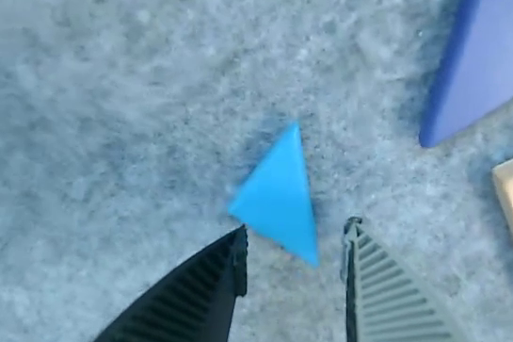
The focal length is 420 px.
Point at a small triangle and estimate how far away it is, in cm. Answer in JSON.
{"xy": [276, 198], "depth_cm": 12.4}
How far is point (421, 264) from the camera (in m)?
0.141
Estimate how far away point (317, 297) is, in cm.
14.7
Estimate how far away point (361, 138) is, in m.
0.122
